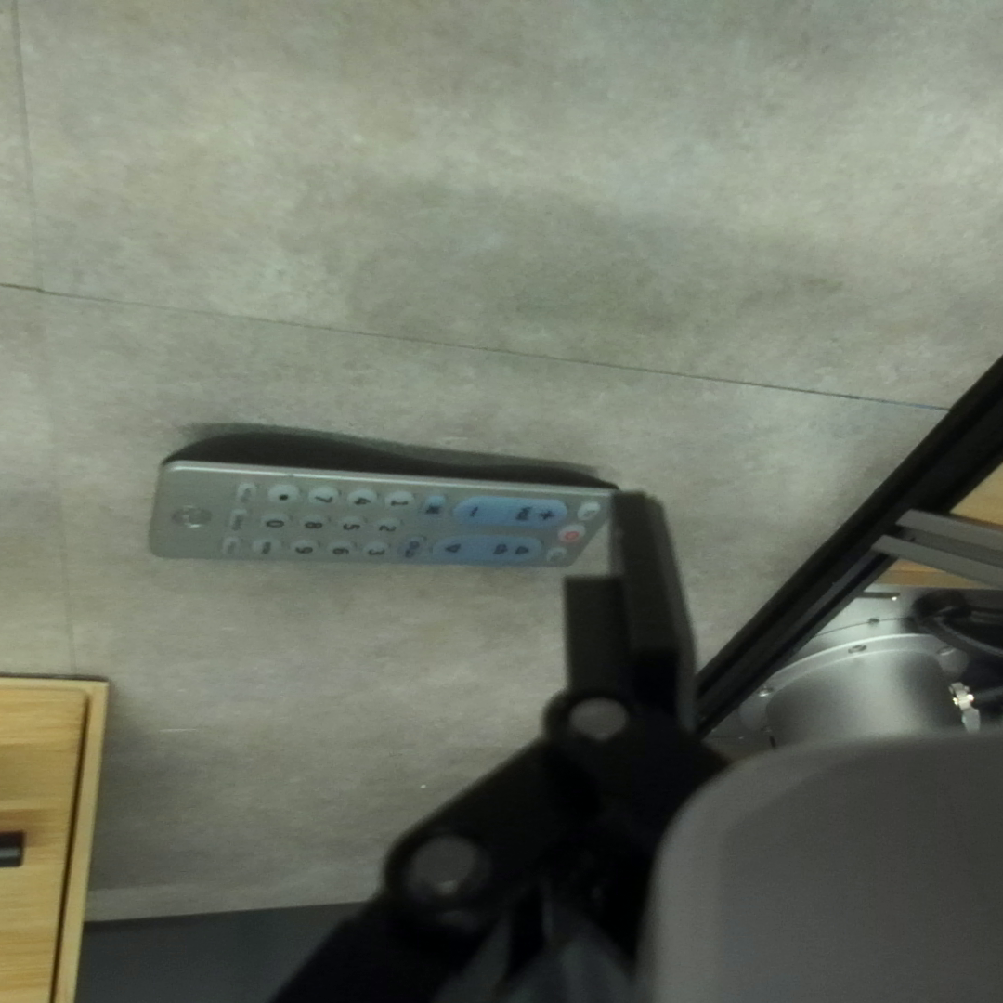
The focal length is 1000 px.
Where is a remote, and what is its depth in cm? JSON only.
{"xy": [269, 496], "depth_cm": 30.3}
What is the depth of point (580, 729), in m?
0.11
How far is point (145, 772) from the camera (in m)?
0.52
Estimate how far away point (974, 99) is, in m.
0.26
